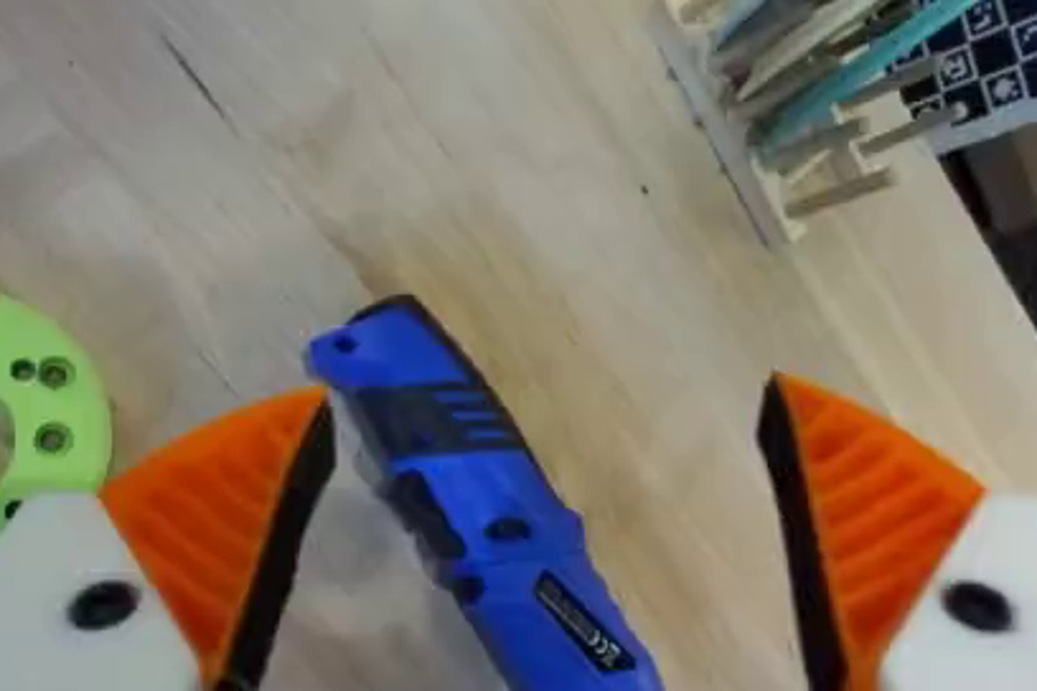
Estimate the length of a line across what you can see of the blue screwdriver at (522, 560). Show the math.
True span ≈ 5.0 cm
Edge pixels: (458, 604), (580, 521)
Apparent span = sqrt((580 - 458)^2 + (604 - 521)^2) = 148 px
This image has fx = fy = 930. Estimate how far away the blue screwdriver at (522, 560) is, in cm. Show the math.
Distance from the camera = focal length * true span / apparent span = 930 * 5.0 / 148 = 31.4 cm
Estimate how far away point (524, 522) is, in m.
0.31
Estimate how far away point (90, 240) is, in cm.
29.6
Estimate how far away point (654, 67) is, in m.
0.42
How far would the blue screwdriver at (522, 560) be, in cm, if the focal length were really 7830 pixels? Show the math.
Distance from the camera = focal length * true span / apparent span = 7830 * 5.0 / 148 = 264.5 cm
